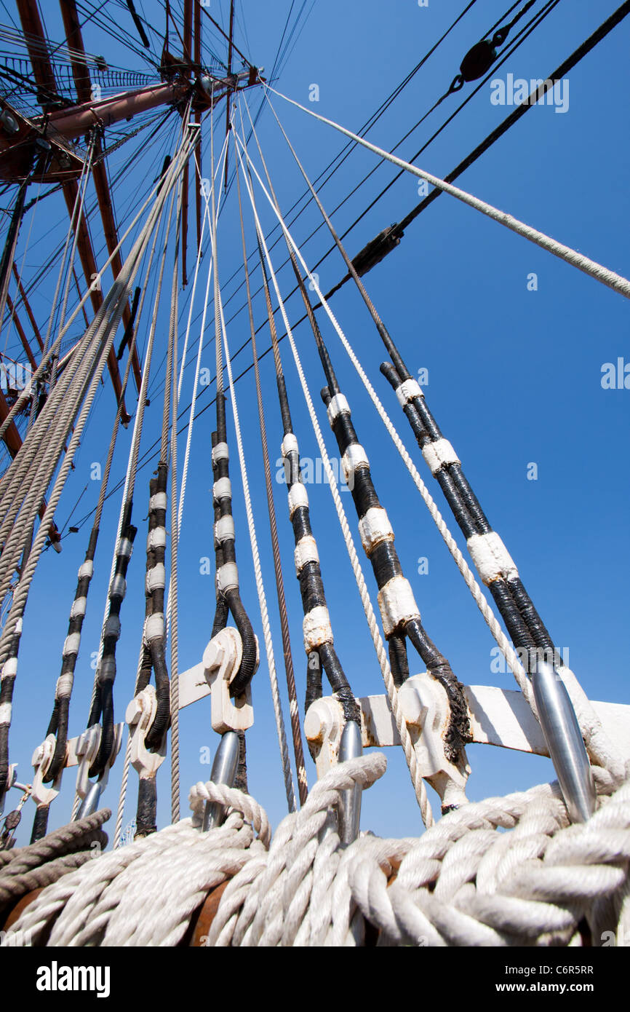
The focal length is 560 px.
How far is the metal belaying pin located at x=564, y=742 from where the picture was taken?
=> Roughly 0.576m from the viewpoint.
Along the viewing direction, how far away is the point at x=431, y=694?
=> I'd estimate 0.804m.
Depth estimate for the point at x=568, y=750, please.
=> 0.567m from the camera.
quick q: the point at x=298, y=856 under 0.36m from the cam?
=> nope
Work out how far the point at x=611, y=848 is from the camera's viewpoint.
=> That's 0.454m.
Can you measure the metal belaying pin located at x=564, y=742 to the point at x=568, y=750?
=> Best guess: 0.010m.
